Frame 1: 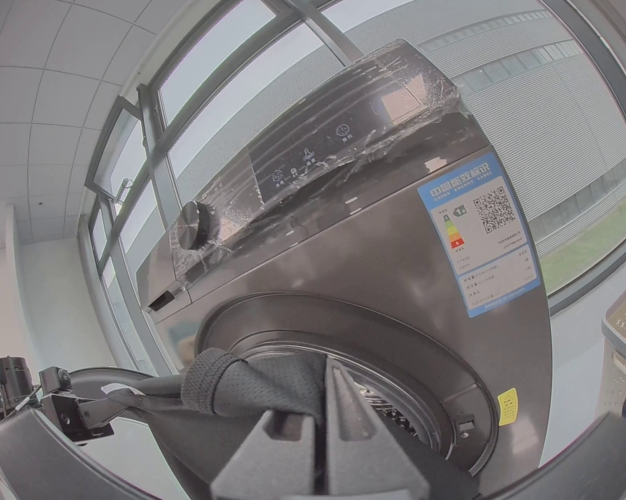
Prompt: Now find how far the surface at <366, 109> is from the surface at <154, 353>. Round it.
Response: Around 276 centimetres

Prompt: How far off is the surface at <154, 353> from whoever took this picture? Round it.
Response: Around 182 centimetres

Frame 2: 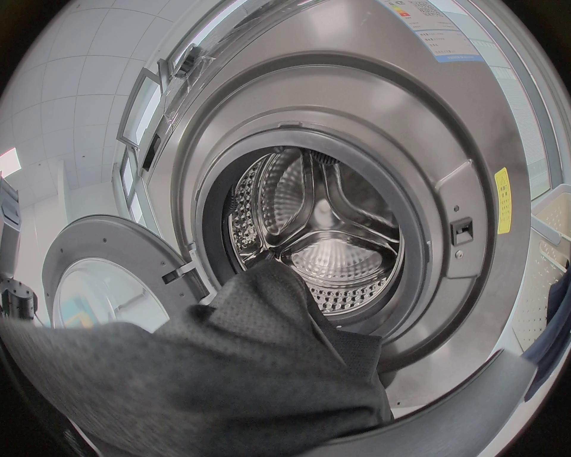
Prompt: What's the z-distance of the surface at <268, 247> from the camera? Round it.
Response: Around 56 centimetres

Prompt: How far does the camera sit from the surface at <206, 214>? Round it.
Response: Around 22 centimetres

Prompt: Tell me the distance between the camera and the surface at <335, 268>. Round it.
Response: Around 47 centimetres

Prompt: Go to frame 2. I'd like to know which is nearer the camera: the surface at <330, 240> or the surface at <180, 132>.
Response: The surface at <180, 132>

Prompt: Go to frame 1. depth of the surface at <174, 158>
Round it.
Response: Around 138 centimetres

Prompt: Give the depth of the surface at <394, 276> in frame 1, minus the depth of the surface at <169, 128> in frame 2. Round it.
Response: -3 centimetres

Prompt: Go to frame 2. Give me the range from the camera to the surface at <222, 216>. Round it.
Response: Around 27 centimetres

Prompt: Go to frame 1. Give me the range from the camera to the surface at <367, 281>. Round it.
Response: Around 17 centimetres

